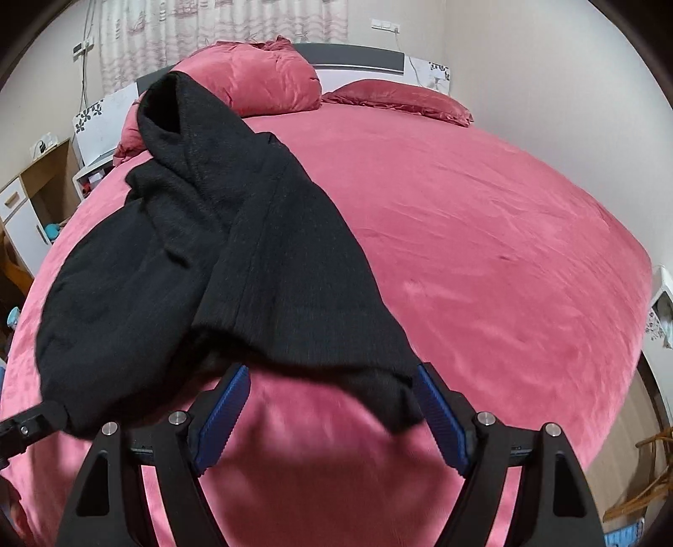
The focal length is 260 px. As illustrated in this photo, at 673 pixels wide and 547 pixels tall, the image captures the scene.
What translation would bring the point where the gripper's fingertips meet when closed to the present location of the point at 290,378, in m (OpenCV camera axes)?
(-0.030, 0.025, 0.045)

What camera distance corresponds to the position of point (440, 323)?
0.200 metres

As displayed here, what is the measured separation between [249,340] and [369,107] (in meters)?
1.370

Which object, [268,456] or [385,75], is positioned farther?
[385,75]

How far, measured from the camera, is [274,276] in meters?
0.149

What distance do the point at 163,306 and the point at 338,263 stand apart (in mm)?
114

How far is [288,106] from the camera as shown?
820mm

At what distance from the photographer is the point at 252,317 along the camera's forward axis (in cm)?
12.7

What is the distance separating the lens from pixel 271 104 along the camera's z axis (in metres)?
0.795

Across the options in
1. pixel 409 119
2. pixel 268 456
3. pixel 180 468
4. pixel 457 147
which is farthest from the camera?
pixel 409 119

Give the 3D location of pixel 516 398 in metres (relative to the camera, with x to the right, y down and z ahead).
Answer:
(0.144, 0.084, 0.151)

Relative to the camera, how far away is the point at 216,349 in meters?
0.146

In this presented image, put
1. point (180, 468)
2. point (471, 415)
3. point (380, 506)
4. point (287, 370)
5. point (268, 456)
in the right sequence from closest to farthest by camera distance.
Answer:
point (180, 468) → point (471, 415) → point (380, 506) → point (268, 456) → point (287, 370)

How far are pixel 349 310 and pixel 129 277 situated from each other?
0.568 ft

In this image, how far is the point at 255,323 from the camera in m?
0.127

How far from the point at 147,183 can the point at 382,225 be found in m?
0.244

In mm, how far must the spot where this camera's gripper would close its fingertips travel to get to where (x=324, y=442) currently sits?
61

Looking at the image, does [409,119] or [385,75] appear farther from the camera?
[385,75]

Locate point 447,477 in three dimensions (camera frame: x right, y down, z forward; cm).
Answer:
(7.4, 11.9, 12.1)

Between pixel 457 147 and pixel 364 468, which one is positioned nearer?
pixel 364 468

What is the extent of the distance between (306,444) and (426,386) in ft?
0.308

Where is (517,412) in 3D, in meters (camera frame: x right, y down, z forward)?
(0.141, 0.093, 0.143)

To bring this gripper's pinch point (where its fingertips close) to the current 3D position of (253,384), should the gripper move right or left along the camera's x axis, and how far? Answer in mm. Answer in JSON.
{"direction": "left", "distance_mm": 56}

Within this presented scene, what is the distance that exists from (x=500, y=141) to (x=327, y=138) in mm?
832

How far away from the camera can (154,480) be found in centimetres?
10.9

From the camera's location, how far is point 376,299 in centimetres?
16.9

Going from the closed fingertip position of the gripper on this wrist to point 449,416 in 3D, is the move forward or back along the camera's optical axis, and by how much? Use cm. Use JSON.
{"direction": "back", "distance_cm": 5.9}
